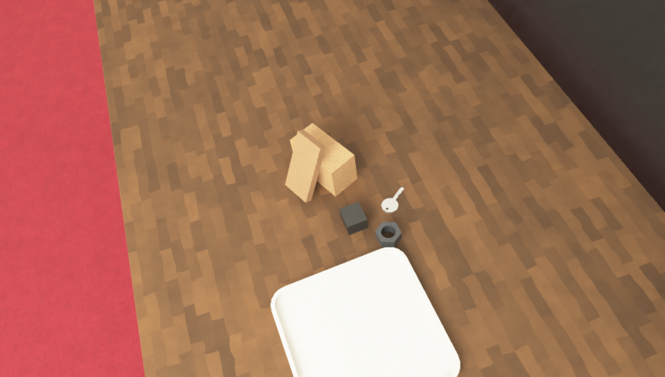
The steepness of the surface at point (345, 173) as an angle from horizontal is 90°.
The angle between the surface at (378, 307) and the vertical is 90°.
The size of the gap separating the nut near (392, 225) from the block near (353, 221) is 2 cm.
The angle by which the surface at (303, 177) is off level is 63°.
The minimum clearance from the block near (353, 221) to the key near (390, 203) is 3 cm.
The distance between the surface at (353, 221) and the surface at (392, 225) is 6 cm.
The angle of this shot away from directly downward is 36°.
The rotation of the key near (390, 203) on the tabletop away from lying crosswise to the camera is 71°.
